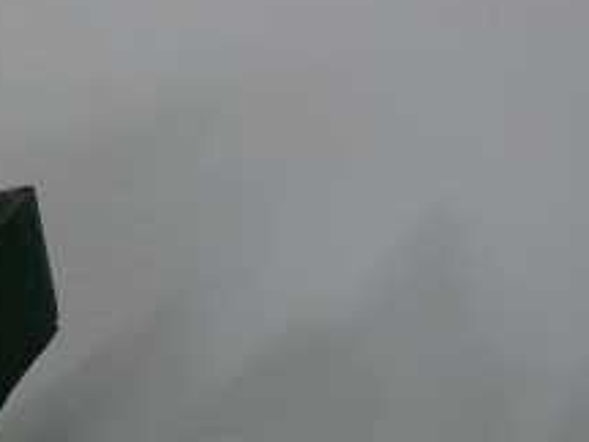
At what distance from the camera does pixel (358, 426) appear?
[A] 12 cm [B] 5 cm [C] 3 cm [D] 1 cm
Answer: A
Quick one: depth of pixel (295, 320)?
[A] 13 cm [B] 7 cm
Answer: A
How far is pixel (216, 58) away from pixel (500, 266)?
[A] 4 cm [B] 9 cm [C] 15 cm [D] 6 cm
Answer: B
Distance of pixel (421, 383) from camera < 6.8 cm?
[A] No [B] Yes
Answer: A
